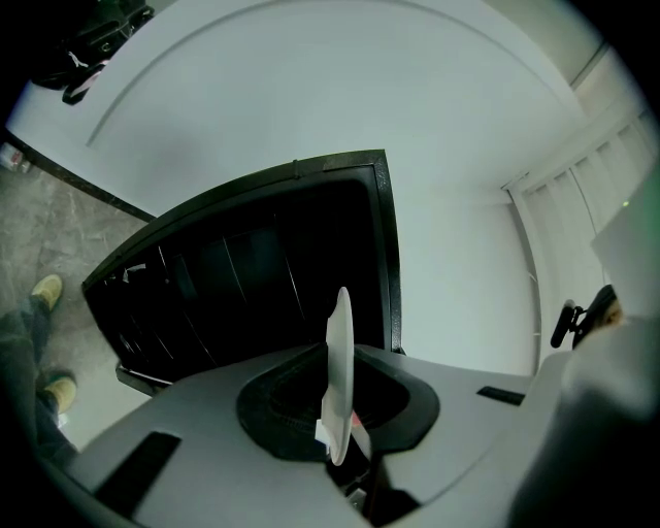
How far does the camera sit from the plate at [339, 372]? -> It's about 9 cm away.
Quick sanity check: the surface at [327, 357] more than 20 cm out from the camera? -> no
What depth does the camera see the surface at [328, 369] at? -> It's roughly 10 cm from the lens.
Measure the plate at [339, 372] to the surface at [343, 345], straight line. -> My estimate is 2 cm.
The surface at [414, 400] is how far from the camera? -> Roughly 4 cm.
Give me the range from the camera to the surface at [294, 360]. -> Estimated at 7 cm.
